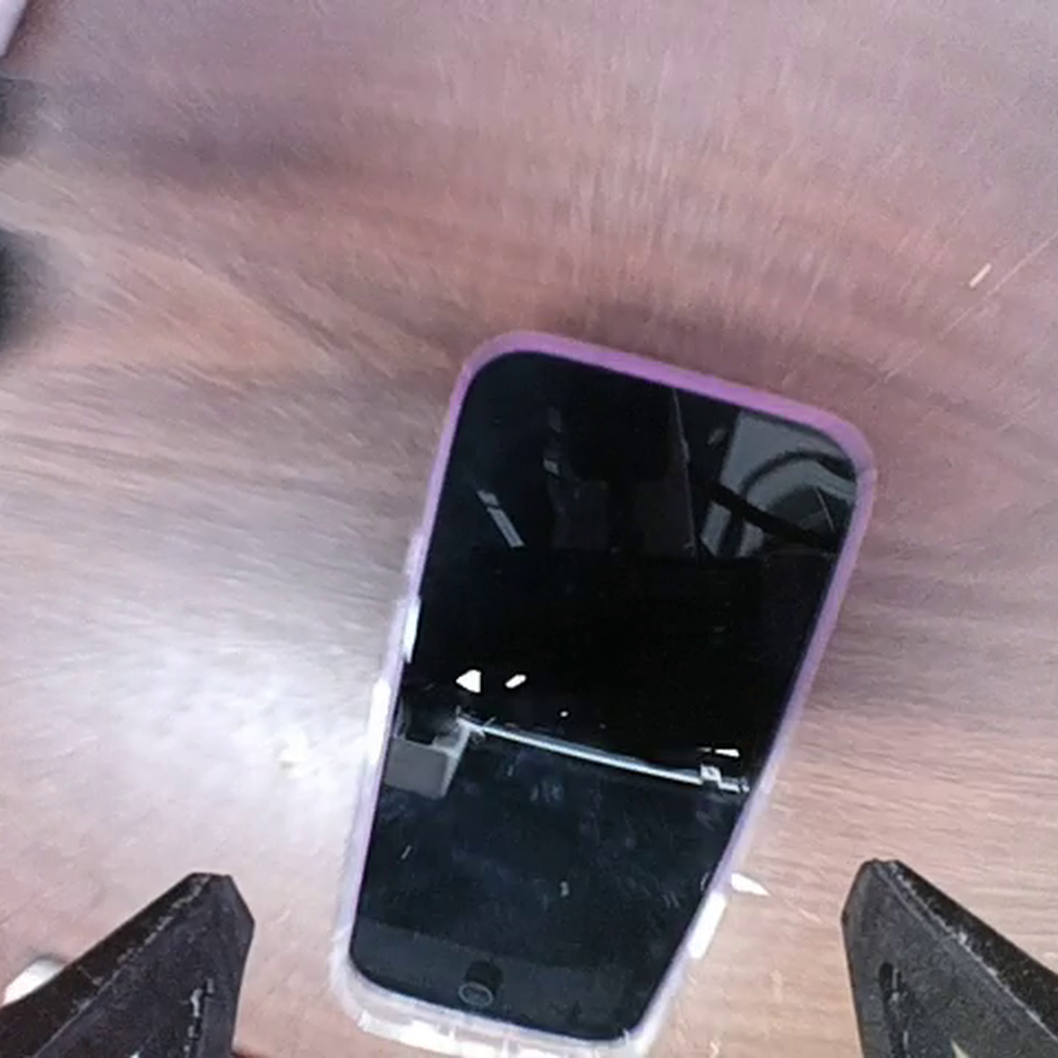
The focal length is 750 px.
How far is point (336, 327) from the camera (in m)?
0.143
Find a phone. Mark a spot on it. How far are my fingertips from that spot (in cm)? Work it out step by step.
Where the fingertips would meet: at (543, 924), depth ≈ 9.2 cm
Phone: at (631, 560), depth ≈ 12.6 cm
Forward = object depth - fingertip depth = 12.6 - 9.2 = 3.4 cm
Right of the fingertips ≈ 1.5 cm
Down from the fingertips ≈ -4.8 cm
Total distance = √(forward² + right² + down²) = √(3.4² + 1.5² + (-4.8)²) = 6.1 cm
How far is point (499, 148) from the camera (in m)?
0.137
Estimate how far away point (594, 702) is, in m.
0.130
